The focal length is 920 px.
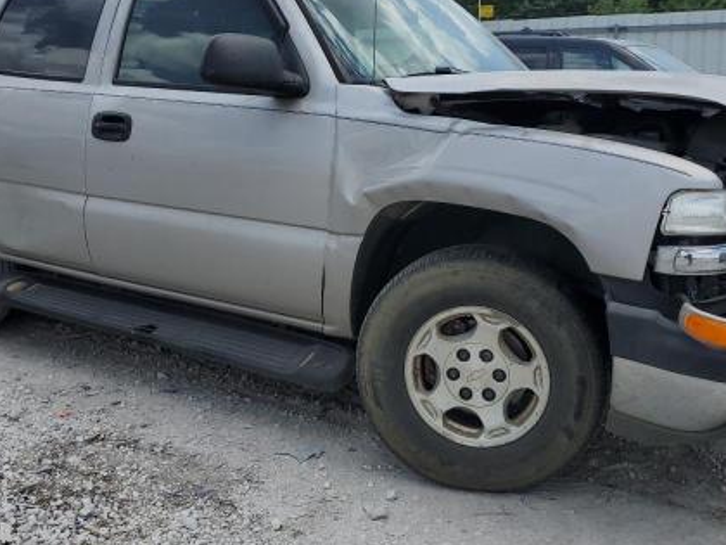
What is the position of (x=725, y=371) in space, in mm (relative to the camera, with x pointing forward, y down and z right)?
(2787, 293, 1080)

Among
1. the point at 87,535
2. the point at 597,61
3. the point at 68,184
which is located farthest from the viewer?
the point at 597,61

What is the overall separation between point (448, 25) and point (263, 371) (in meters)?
1.88

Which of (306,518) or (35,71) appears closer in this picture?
(306,518)

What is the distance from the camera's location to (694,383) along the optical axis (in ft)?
9.24

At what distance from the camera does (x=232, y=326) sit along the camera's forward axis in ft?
12.9

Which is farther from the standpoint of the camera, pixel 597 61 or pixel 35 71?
pixel 597 61

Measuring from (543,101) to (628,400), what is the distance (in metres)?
1.02

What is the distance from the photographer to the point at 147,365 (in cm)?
463

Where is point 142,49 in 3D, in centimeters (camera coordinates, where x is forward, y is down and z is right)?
(401, -98, -97)

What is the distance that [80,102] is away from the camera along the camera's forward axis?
13.5 ft

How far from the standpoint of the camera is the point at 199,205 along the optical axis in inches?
148

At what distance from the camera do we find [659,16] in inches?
687

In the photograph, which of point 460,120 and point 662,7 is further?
point 662,7

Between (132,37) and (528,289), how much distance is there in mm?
2166

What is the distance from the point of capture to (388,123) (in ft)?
10.8

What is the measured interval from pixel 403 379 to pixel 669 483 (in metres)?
1.07

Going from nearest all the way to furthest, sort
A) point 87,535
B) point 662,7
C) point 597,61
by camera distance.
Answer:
point 87,535 → point 597,61 → point 662,7

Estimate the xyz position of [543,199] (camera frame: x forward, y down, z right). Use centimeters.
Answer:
(296, -23, 58)

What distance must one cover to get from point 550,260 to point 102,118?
205 cm

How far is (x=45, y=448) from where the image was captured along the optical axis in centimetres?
366

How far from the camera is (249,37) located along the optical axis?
3.37 m

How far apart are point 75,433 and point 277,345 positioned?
0.93 m
